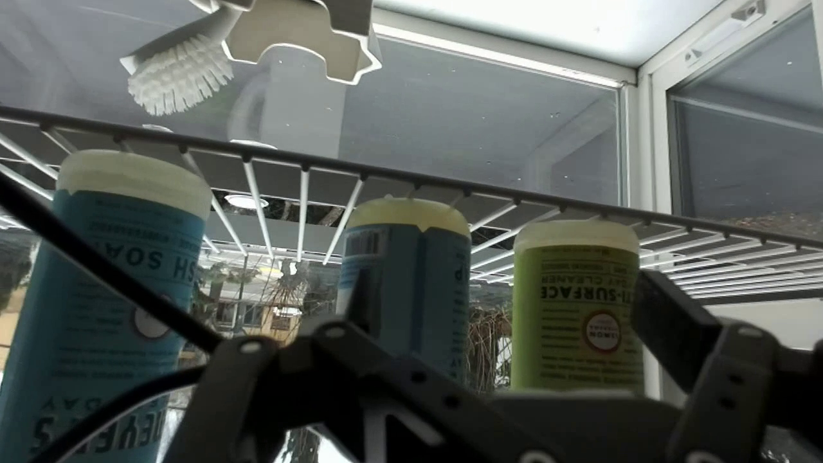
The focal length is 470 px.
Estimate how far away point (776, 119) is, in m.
0.50
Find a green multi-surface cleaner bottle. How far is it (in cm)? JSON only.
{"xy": [575, 309], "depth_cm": 23.2}
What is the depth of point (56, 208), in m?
0.20
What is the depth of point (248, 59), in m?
0.40
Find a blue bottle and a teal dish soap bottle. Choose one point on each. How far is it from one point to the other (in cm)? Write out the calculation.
Blue bottle: pixel (412, 289), depth ~ 21.7 cm
Teal dish soap bottle: pixel (94, 334), depth ~ 19.0 cm
Difference in the image plane ~ 12.9 cm
Depth difference = 21.7 - 19.0 = 2.7 cm
Distance = sqrt(difference in the image plane**2 + depth difference**2) = sqrt(12.9**2 + 2.7**2) = 13.2 cm
